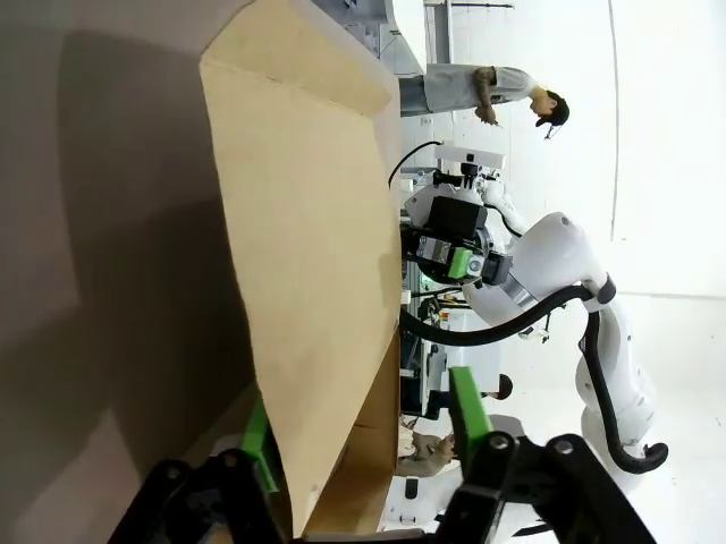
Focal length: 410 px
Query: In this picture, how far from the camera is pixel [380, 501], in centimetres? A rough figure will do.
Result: around 37 centimetres
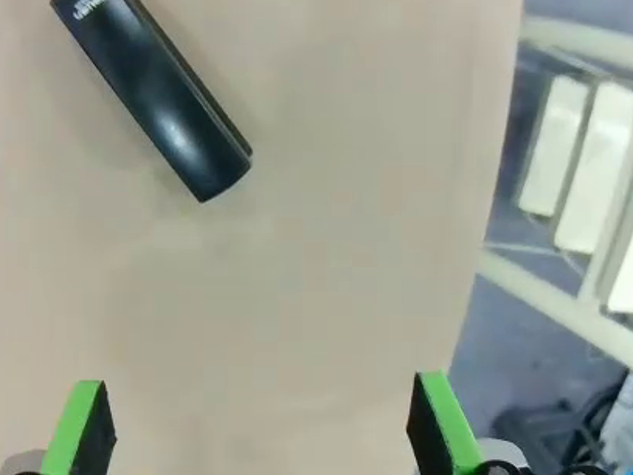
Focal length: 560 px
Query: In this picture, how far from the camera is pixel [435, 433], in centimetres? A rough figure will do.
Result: around 12 centimetres
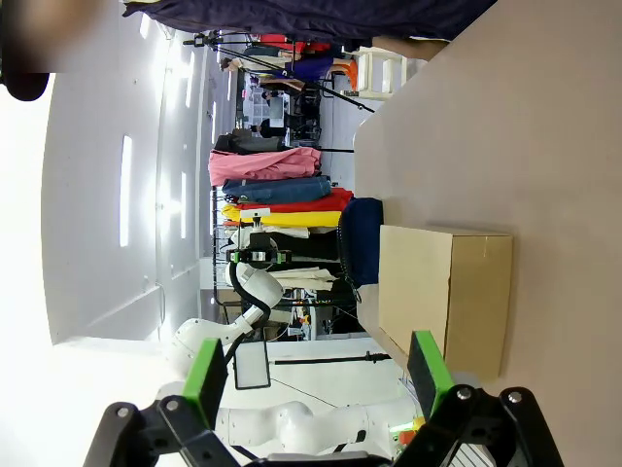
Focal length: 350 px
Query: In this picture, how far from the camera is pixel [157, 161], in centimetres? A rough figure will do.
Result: around 410 centimetres
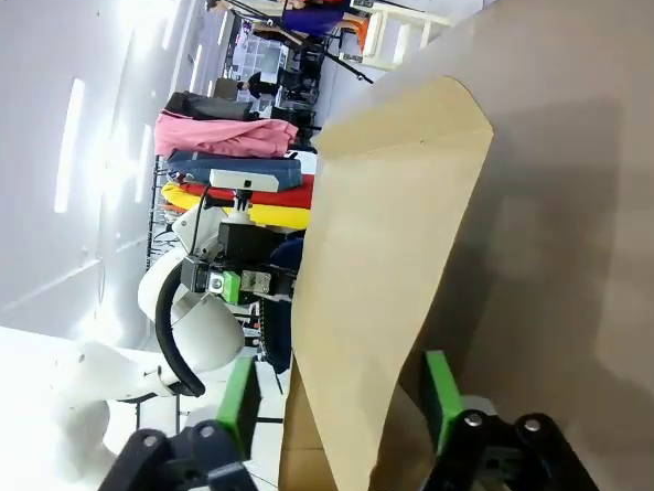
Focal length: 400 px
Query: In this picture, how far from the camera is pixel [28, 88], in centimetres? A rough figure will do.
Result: around 196 centimetres
